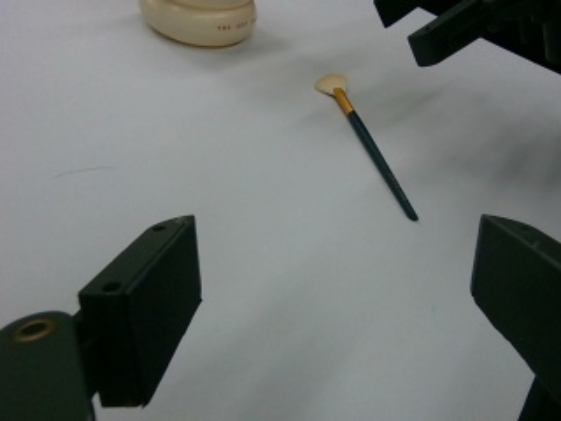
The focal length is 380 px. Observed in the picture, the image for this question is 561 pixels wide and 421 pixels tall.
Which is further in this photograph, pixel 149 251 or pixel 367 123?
pixel 367 123

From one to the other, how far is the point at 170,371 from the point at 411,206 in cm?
16.6

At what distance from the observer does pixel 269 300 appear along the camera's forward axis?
0.18 m

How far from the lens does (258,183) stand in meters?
0.23

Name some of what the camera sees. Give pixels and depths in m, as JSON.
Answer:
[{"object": "brush", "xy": [370, 144], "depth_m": 0.271}]

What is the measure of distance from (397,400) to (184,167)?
0.17 metres

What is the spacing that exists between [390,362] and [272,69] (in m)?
0.26

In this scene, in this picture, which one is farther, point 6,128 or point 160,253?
point 6,128

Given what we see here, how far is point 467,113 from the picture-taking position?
342 mm

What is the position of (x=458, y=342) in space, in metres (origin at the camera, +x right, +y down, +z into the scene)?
(0.089, 0.066, 0.183)

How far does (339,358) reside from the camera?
0.17 m

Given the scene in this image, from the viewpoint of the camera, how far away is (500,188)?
0.27 meters

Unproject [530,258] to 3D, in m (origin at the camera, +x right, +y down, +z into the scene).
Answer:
(0.052, 0.010, 0.076)

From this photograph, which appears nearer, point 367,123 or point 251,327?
point 251,327

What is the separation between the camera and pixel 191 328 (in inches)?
6.53

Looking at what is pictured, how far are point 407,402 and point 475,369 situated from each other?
4.2 centimetres

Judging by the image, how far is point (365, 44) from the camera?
1.315ft

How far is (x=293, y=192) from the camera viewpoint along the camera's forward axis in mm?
234
